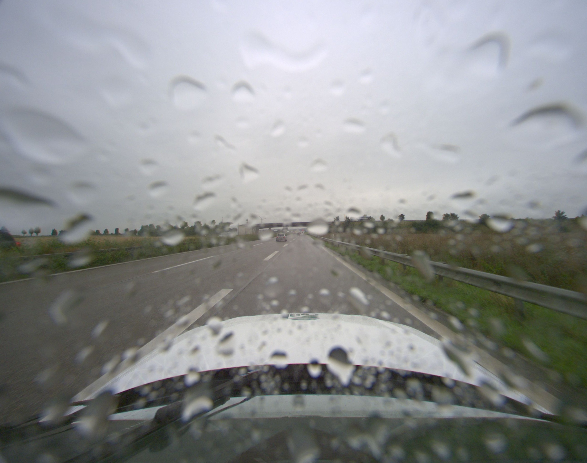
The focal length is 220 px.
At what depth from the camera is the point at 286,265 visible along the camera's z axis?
10.2 meters

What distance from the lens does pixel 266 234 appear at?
66734 mm

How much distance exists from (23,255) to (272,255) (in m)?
10.9

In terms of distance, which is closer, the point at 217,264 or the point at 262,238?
the point at 217,264

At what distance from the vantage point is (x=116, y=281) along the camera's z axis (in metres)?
7.07

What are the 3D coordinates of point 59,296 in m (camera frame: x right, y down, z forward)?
(-5.90, 1.63, 5.45)

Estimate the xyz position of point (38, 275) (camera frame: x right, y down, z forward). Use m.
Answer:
(-9.85, 1.71, 8.35)

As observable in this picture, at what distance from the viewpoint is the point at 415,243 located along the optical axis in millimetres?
13248

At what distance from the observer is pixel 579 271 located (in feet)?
17.4

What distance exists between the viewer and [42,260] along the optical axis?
351 inches

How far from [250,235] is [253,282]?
41.0 meters

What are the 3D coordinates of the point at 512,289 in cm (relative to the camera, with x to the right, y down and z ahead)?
(333, 91, 340)

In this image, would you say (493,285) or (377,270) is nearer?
(493,285)

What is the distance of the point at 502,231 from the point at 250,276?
8543mm

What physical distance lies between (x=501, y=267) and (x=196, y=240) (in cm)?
2235

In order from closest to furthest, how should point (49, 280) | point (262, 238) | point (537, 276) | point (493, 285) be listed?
point (493, 285) < point (537, 276) < point (49, 280) < point (262, 238)

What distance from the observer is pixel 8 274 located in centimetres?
753

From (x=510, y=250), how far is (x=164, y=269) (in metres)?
12.6

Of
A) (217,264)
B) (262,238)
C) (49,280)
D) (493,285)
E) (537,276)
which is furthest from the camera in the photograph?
(262,238)

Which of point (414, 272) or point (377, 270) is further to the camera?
point (377, 270)

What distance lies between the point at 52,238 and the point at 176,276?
7558mm

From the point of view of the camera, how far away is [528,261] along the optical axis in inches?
251

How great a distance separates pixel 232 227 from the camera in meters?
62.4
